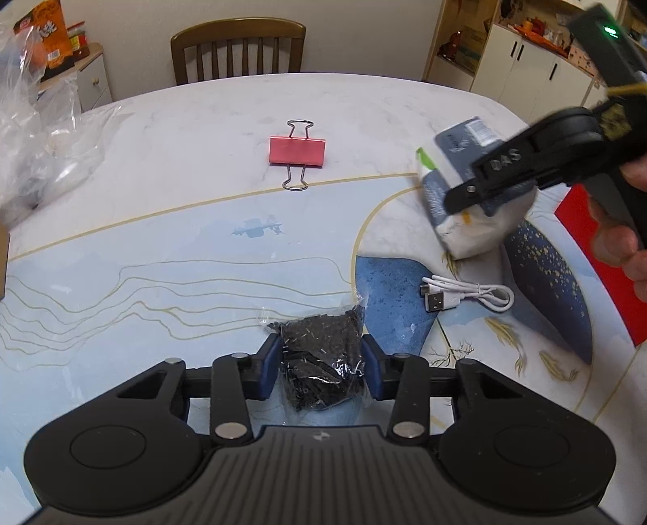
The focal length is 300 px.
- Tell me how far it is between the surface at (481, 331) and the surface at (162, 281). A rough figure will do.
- About 22cm
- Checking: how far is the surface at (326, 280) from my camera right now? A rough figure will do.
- About 20cm
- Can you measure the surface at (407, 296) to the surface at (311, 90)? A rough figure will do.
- About 34cm
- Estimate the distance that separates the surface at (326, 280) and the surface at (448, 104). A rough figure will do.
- About 44cm
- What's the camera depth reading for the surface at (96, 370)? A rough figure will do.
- About 14cm
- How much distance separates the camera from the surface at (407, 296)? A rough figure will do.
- About 20cm
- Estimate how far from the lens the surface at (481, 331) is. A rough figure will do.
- About 19cm
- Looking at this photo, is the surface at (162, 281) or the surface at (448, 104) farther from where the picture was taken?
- The surface at (448, 104)
